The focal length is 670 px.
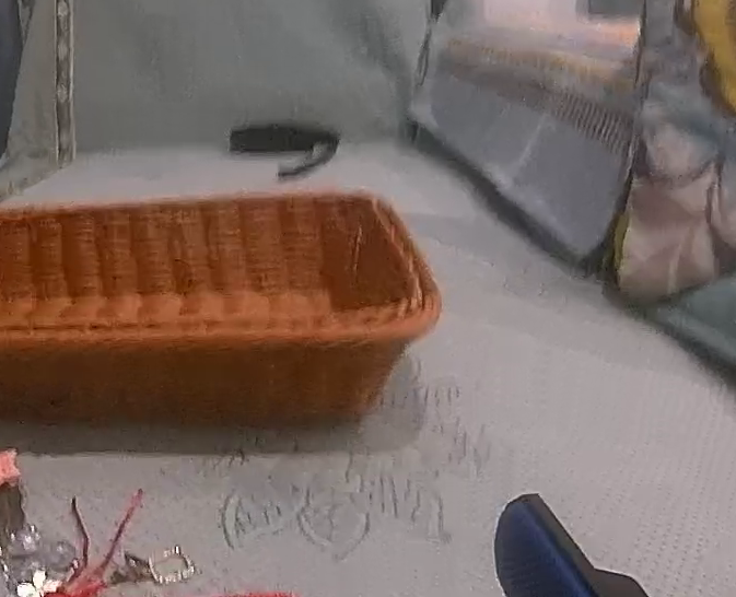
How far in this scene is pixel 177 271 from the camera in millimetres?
409

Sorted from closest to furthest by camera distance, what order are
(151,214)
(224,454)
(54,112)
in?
(224,454)
(151,214)
(54,112)

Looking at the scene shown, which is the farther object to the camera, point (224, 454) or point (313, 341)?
point (224, 454)

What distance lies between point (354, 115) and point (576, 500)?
39.71 inches

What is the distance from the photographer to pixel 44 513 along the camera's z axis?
229 mm

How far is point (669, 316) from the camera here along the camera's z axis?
446 mm

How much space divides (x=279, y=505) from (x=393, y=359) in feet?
0.255

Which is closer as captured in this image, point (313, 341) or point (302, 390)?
point (313, 341)

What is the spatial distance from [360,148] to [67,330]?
35.37 inches

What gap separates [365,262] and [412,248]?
0.064 meters

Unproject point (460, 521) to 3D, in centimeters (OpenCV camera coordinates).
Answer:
(3.8, 8.3, 24.5)

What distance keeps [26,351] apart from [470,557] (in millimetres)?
184

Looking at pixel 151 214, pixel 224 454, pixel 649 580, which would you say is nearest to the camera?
pixel 649 580

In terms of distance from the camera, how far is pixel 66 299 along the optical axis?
1.307ft

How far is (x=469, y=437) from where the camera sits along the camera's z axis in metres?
0.299

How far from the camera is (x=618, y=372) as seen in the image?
0.381 m

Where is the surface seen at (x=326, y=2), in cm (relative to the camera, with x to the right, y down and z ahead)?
(-5.8, -53.9, 115.0)

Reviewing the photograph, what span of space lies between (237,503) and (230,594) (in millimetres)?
48

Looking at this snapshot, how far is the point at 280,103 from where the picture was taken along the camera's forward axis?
3.807ft

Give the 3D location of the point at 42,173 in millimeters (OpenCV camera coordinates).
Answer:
(-494, -199, 938)

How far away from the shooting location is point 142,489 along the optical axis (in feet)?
0.815

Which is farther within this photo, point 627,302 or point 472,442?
point 627,302

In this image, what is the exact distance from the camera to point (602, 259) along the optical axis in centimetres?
55.1
